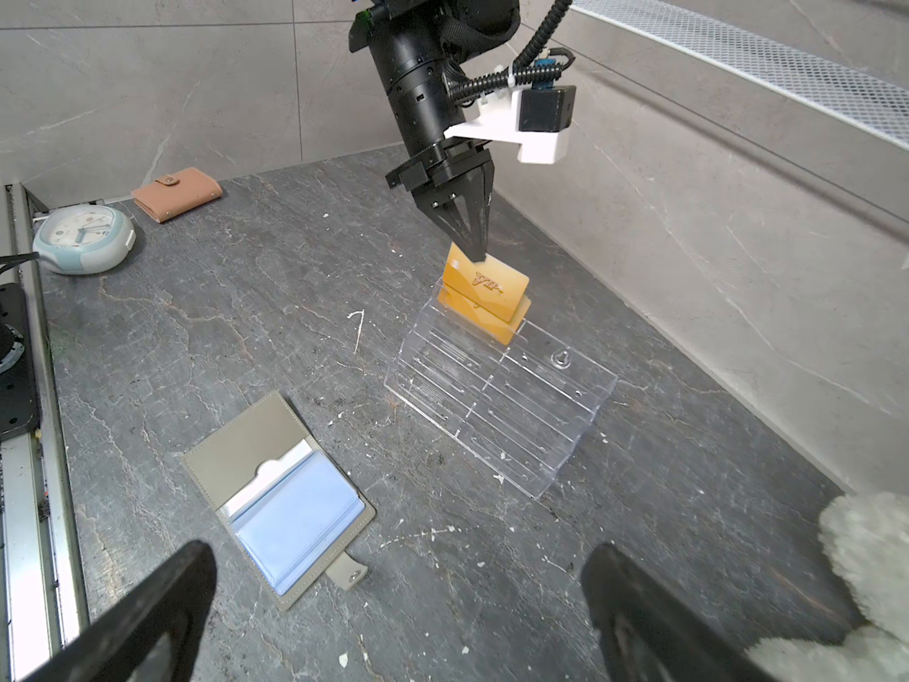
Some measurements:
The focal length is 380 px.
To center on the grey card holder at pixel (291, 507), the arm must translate left.
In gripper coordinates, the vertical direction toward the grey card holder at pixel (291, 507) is down.
